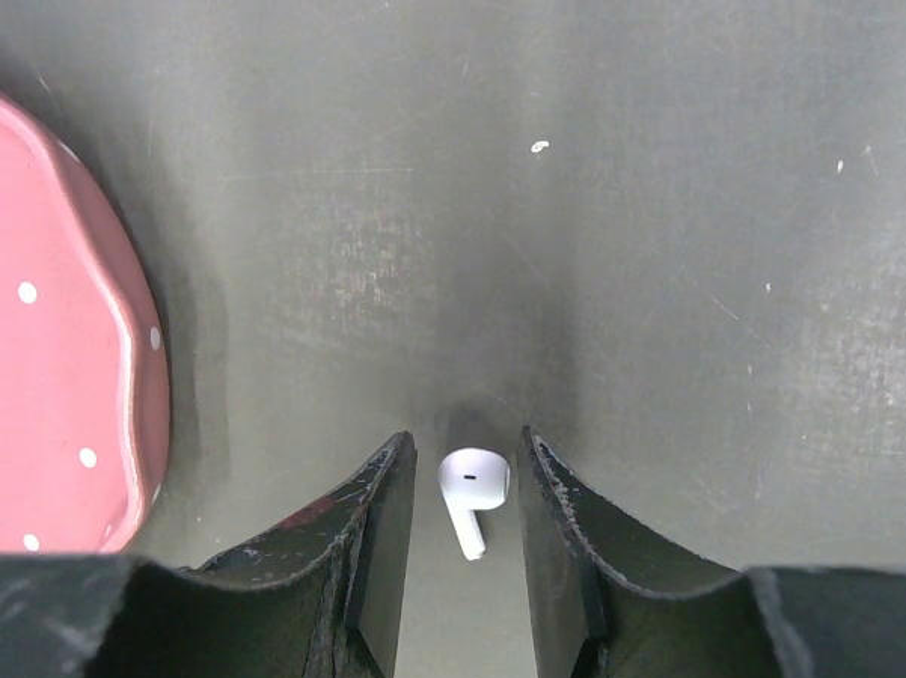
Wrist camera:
How far off are the gripper fingertips from the white earbud?
Answer:
0.7 centimeters
